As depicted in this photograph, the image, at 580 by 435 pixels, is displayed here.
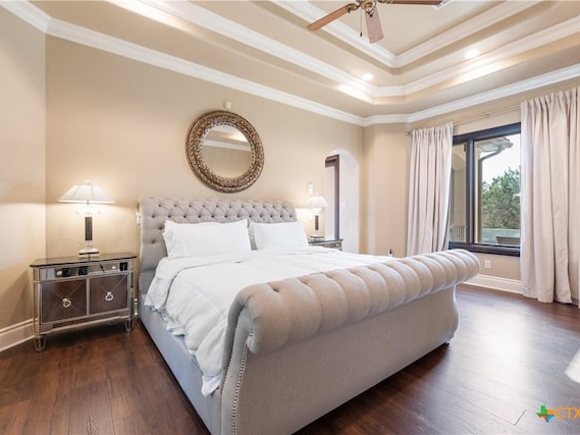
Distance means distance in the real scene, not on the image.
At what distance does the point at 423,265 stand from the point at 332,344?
31.5 inches

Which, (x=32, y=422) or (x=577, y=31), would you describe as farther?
(x=577, y=31)

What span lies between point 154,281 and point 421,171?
424 cm

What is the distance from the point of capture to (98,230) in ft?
9.13

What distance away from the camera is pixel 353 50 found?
3.39 metres

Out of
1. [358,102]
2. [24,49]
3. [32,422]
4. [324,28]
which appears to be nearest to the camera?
[32,422]

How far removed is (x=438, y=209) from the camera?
4413mm

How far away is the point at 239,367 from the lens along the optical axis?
3.62 feet

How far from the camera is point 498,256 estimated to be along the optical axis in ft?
13.0

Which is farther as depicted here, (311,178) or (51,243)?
(311,178)

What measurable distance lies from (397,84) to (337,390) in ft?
14.1

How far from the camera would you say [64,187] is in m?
2.65

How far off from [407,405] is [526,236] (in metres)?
3.26

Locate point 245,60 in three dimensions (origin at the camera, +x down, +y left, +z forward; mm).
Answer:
(-1767, 501, 3128)

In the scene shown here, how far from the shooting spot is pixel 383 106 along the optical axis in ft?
14.6

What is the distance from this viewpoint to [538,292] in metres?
3.38

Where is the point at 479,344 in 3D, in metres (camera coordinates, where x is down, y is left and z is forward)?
(1.05, -1.57, 2.25)

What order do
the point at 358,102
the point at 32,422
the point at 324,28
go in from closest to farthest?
the point at 32,422, the point at 324,28, the point at 358,102

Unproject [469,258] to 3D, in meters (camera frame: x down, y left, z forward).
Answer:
(0.32, -1.43, 2.16)

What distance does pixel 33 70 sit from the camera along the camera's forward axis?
2.47m

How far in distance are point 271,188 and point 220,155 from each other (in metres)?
0.86

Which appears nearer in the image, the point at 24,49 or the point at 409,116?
the point at 24,49

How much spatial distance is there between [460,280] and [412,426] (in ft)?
3.61
